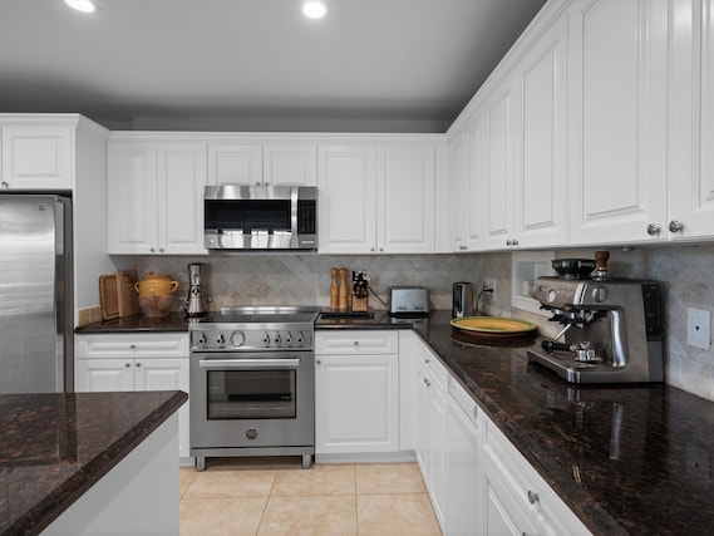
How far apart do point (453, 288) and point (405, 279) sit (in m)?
0.52

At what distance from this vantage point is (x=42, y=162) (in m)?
2.53

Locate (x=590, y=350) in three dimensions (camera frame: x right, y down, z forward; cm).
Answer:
(81, 29, 136)

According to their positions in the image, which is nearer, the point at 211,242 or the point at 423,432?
the point at 423,432

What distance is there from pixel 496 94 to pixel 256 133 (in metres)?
1.67

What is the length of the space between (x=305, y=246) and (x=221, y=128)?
4.22 ft

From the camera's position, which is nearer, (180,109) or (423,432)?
(423,432)

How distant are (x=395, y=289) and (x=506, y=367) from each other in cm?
145

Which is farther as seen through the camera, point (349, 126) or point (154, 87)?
point (349, 126)

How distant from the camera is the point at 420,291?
290 centimetres

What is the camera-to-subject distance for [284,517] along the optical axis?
2085mm

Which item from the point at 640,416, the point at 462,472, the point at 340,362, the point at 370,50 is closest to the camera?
the point at 640,416

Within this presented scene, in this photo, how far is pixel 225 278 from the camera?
10.4ft

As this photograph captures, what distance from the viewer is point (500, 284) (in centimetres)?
271

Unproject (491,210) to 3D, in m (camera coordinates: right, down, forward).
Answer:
(0.70, -0.30, 2.06)

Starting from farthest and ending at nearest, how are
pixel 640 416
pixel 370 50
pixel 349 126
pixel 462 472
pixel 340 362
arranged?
pixel 349 126, pixel 340 362, pixel 370 50, pixel 462 472, pixel 640 416

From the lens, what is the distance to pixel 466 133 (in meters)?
2.46

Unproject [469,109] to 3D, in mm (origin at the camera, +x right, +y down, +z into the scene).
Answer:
(668, -933, 2327)

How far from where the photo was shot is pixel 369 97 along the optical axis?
277 centimetres

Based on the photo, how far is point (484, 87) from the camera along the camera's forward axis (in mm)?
2038

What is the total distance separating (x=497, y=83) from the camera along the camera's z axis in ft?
6.22

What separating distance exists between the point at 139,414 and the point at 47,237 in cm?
205

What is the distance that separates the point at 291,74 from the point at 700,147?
86.2 inches
